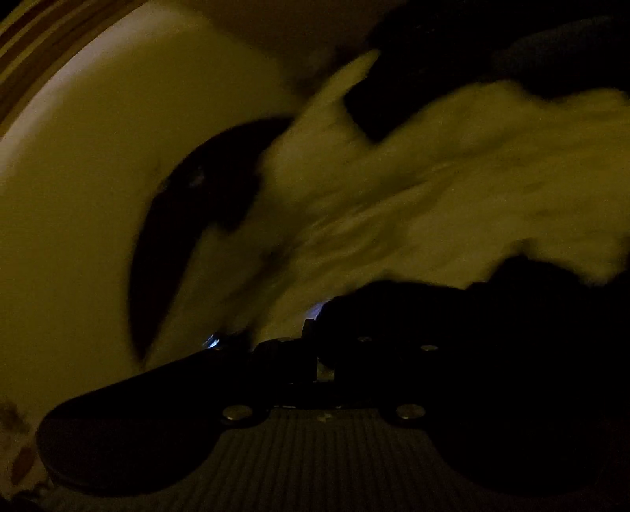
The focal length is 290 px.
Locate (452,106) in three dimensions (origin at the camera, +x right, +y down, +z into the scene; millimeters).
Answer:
(267, -302, 504)

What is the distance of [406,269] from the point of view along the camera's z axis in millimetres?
544

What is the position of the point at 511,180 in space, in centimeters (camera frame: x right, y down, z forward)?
(30.5, -12.0, 39.1)

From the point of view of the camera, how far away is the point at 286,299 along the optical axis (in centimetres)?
100.9

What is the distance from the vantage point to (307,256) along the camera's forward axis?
87.7 cm

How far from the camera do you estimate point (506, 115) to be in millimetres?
408

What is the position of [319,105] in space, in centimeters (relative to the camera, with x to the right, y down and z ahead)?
(-0.2, -41.9, 75.5)

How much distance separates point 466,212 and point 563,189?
0.176 m

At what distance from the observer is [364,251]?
0.693 meters

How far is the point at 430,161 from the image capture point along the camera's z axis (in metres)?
0.556

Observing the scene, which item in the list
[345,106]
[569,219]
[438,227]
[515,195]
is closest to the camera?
[569,219]

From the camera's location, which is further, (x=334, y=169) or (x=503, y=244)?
(x=334, y=169)

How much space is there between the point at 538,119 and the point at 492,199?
0.179 metres

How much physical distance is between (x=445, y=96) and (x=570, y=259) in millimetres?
416

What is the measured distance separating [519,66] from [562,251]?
1.067ft

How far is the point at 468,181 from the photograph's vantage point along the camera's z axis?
0.479 metres

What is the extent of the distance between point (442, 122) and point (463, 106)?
0.058 m

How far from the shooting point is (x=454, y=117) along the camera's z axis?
0.502 m

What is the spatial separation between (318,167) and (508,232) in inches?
19.91

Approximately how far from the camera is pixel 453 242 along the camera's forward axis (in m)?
0.450

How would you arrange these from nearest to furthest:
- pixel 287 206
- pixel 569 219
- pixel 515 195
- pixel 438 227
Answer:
pixel 569 219 < pixel 515 195 < pixel 438 227 < pixel 287 206

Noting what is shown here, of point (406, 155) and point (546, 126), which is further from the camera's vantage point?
point (406, 155)
